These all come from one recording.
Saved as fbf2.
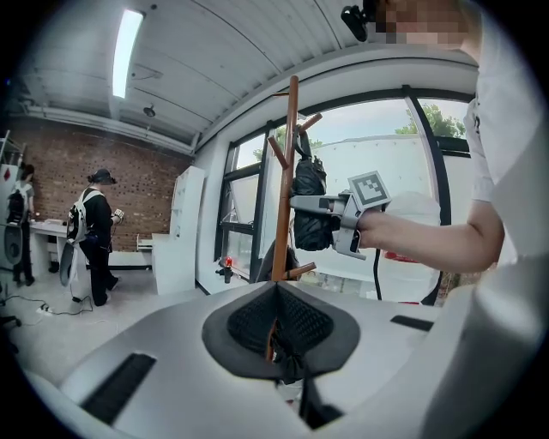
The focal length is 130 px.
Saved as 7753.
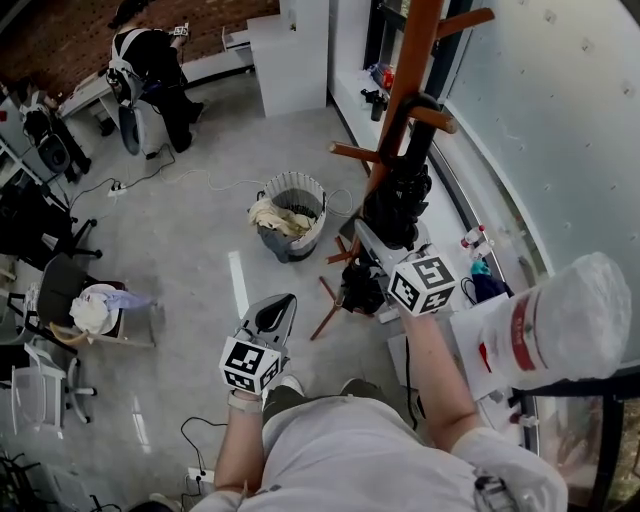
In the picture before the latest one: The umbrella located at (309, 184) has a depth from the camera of 0.27 m.
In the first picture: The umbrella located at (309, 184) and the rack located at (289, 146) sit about 0.13 m from each other.
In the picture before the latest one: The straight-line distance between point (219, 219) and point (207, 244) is 0.44 m.
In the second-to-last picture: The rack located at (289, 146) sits 0.32 m from the camera.
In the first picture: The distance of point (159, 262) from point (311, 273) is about 1.95 m.
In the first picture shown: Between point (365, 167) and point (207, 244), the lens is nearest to point (365, 167).
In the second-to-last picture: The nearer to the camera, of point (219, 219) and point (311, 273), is point (311, 273).
